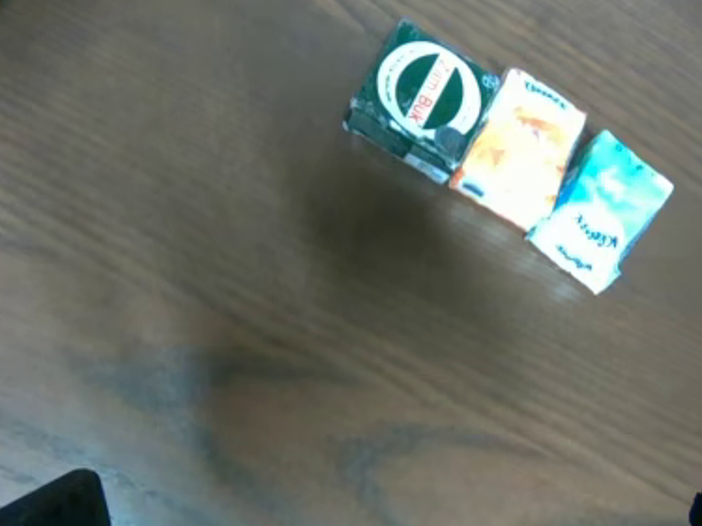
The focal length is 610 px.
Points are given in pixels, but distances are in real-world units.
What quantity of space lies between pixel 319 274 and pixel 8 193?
5.49 inches

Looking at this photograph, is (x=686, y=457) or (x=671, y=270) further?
(x=671, y=270)

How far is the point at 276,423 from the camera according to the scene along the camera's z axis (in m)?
0.272

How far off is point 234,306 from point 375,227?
0.080 metres

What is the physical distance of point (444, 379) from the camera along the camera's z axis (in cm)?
29.6

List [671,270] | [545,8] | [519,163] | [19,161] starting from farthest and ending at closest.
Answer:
[545,8] → [671,270] → [519,163] → [19,161]

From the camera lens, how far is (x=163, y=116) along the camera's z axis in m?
0.302

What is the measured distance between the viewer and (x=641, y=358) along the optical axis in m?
0.325

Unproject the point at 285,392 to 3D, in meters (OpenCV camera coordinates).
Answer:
(-0.029, 0.059, 0.277)

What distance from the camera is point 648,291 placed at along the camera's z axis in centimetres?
33.8

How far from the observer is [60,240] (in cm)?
27.4

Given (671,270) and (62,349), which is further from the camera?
(671,270)

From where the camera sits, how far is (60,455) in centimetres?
25.0

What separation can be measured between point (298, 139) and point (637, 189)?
18.0cm

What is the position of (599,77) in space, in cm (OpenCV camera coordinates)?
(15.6, -11.6, 37.5)

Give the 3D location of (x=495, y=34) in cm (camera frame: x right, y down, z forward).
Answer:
(8.7, -13.6, 36.5)

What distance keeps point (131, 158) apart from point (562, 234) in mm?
215

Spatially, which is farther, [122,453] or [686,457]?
[686,457]

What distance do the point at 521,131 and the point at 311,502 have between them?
208mm

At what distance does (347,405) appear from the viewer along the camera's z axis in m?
0.281

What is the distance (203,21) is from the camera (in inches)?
12.68

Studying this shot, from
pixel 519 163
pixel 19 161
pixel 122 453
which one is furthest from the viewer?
pixel 519 163

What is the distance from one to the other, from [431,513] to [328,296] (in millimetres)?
113
